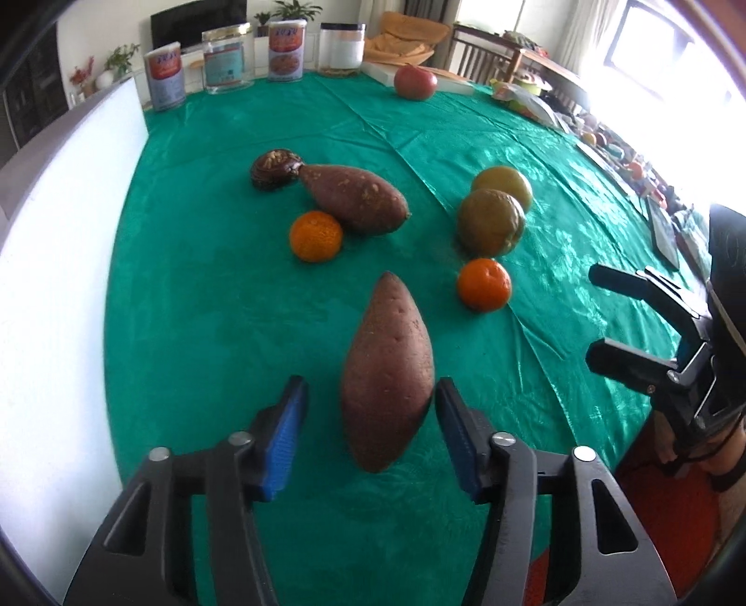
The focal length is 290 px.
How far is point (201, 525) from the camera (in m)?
0.089
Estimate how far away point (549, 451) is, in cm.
12.7
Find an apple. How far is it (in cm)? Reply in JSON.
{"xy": [415, 83], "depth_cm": 32.7}
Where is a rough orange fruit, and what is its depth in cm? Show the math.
Pixel: (314, 232)
Opposite edges: (289, 236), (342, 236)
Span in pixels = 342 − 289 = 53 px
Actual span ≈ 3.0 cm
Depth = focal length × actual span / span in pixels = 290 × 3.0 / 53 = 16.4 cm
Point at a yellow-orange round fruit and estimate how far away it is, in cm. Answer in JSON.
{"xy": [506, 179], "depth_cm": 18.7}
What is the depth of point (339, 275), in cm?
16.9
